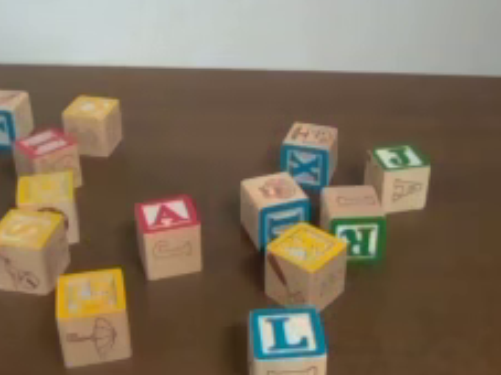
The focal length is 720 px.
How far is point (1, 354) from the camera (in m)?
0.33
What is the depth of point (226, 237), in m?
0.41
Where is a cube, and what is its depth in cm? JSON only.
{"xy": [283, 331], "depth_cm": 30.1}
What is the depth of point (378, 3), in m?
0.60
